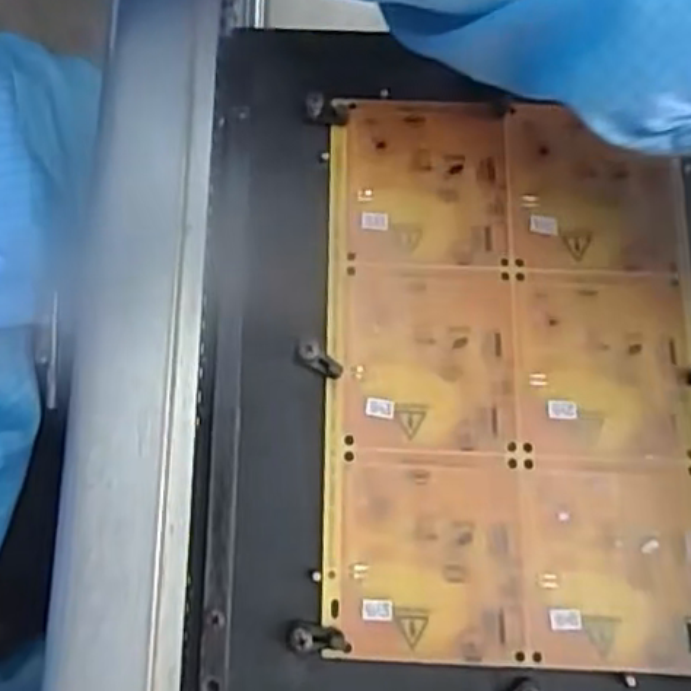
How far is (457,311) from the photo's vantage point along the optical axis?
35.0cm

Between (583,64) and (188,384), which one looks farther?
(188,384)

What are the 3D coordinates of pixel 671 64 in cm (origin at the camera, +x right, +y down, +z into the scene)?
(8.6, -7.5, 22.8)

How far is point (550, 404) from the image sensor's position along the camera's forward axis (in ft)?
1.142

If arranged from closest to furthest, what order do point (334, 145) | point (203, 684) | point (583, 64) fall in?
point (583, 64), point (203, 684), point (334, 145)

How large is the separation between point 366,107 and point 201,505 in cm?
17.1

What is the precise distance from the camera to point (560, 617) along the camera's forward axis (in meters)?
0.340

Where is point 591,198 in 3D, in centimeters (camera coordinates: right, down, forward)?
(9.9, -6.1, 35.9)

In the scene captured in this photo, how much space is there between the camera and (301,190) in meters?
0.353

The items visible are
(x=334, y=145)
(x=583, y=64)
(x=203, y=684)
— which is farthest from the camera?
(x=334, y=145)

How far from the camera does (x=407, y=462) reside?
0.340 metres

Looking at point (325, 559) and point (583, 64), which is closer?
point (583, 64)

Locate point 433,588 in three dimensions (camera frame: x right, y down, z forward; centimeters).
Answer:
(3.0, 8.4, 33.7)

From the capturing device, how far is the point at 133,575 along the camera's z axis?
1.043ft

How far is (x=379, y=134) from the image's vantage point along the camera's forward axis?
35.5 centimetres

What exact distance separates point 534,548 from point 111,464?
15.7cm

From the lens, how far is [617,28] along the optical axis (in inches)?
9.09

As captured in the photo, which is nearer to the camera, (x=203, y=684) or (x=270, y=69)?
(x=203, y=684)

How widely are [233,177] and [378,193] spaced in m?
0.061

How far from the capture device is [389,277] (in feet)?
1.146

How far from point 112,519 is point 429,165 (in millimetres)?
184

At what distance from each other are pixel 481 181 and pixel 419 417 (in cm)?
9.9

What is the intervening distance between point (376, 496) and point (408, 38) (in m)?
0.167
